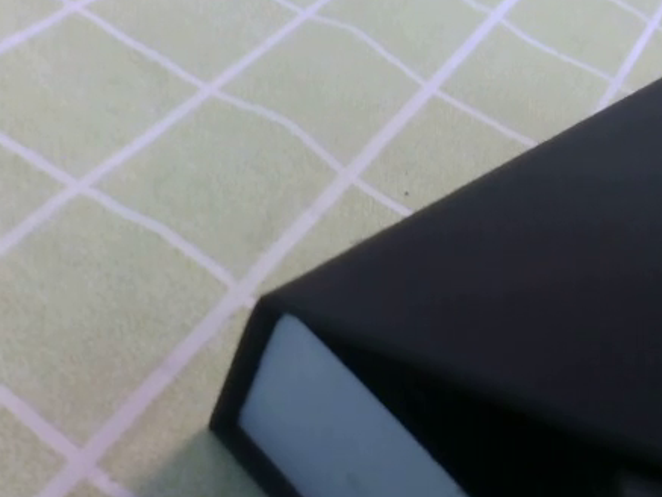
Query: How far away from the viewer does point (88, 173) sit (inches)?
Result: 7.4 inches
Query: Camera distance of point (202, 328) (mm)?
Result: 169 millimeters
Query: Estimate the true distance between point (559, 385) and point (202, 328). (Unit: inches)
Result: 3.0 inches
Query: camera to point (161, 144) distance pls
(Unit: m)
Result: 0.199 meters
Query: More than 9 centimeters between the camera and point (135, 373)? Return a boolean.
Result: true
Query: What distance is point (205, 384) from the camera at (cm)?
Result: 16.2 centimeters
